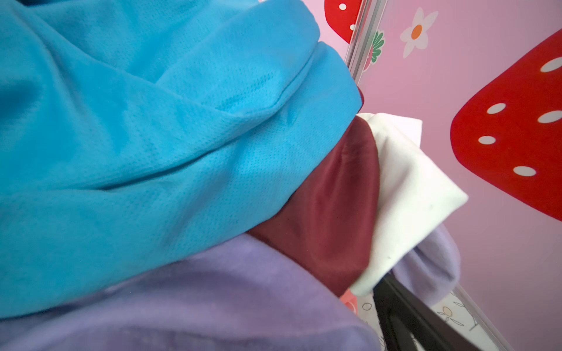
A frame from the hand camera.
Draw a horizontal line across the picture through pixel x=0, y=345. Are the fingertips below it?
no

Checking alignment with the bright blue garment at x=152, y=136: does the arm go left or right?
left

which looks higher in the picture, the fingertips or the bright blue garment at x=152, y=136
the bright blue garment at x=152, y=136

